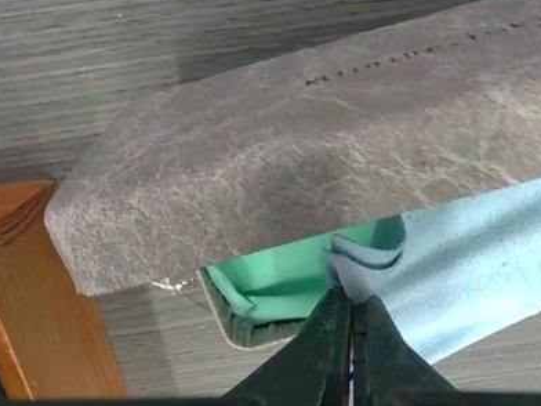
The camera is separated from pixel (97, 83) by 18 centimetres.
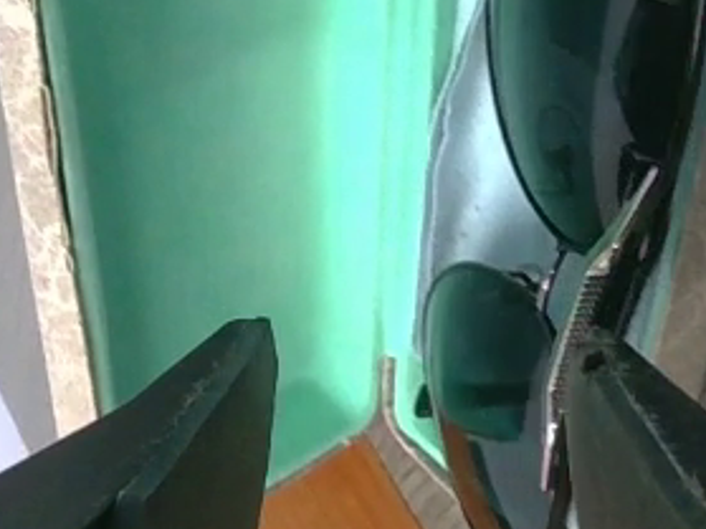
The camera is separated from pixel (547, 137) by 16 centimetres.
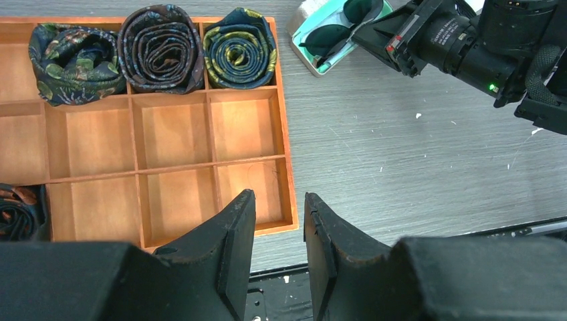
The camera is separated from pixel (95, 101) by 32 centimetres.
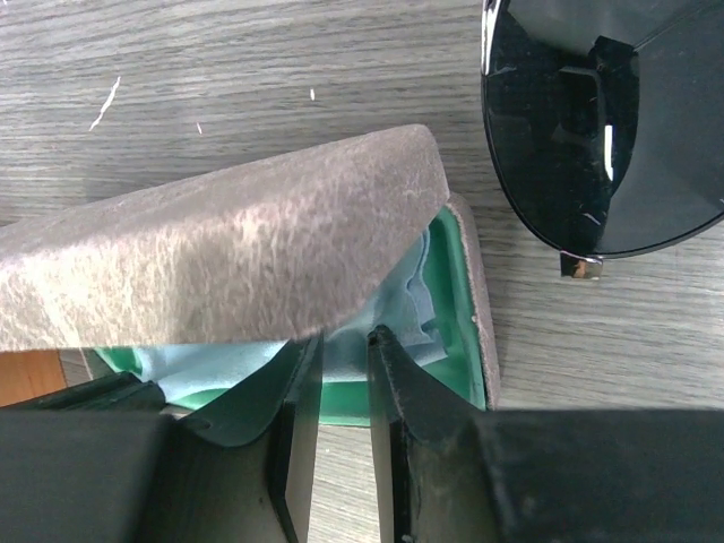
The camera is separated from pixel (606, 403) by 13 centimetres.
